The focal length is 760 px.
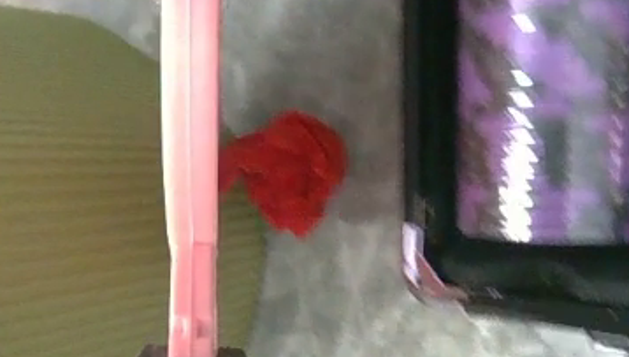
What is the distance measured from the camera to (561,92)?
0.486 feet

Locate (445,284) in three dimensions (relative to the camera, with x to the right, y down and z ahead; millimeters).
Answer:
(29, 24, 174)

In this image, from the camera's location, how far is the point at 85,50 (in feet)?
0.912

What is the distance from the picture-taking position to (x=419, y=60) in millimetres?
175

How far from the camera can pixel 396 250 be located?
0.230 meters

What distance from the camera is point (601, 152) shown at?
0.478 ft

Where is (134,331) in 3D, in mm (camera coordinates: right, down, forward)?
(-55, 47, 226)

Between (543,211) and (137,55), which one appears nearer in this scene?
(543,211)

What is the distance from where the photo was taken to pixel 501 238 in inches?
6.52

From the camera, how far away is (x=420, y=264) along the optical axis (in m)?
0.178

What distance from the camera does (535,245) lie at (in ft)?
0.520

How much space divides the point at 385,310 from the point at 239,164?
0.065 meters

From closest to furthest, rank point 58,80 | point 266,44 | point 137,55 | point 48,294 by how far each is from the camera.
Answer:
point 48,294, point 58,80, point 266,44, point 137,55

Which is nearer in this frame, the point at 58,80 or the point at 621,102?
the point at 621,102

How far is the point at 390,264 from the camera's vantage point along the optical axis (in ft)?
0.759

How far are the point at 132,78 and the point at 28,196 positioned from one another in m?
0.084

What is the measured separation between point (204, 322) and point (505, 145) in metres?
0.068

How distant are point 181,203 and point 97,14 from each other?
232 mm

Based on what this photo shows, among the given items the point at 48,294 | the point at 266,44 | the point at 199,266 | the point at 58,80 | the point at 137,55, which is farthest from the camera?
the point at 137,55

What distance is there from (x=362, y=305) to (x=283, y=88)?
3.01 inches

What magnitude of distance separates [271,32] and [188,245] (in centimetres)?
14.4

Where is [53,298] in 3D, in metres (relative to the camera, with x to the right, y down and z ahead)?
(-0.073, 0.033, 0.203)
